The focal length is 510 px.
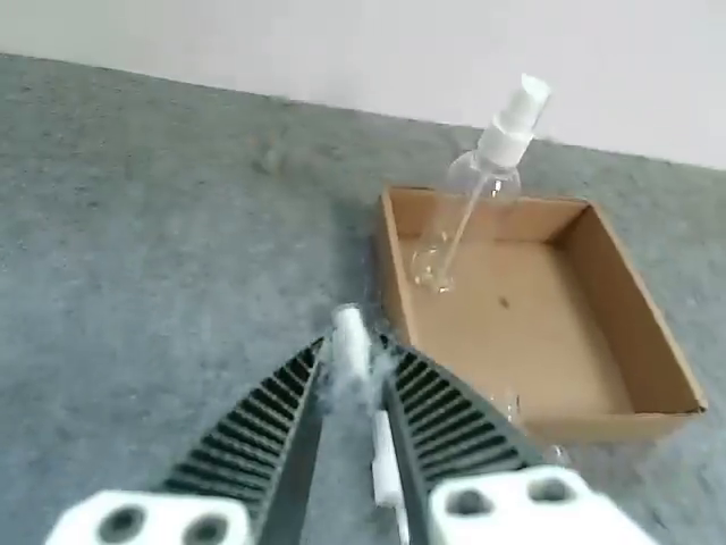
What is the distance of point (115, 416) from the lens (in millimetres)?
249

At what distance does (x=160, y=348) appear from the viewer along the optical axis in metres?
0.276

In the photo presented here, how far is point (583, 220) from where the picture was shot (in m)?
0.364

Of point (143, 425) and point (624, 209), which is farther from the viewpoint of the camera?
point (624, 209)

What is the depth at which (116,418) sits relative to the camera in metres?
0.248

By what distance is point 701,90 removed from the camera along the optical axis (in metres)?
0.429

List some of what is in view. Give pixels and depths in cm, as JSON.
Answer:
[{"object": "plain white wall", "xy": [285, 47], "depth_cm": 40.7}]

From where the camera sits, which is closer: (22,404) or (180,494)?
(180,494)

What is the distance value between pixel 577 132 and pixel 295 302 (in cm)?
31.4

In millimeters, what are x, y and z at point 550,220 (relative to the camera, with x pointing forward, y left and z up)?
(365, -133, 36)

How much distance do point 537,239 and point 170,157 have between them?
273mm

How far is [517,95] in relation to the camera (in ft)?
0.802

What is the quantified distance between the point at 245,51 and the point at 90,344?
0.852ft

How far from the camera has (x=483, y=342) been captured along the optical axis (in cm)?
31.6

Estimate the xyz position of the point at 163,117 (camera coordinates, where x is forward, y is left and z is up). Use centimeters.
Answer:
(39.8, 15.4, 11.9)

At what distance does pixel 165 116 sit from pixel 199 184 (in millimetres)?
81

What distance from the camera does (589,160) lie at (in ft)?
1.547

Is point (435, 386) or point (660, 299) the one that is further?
point (660, 299)
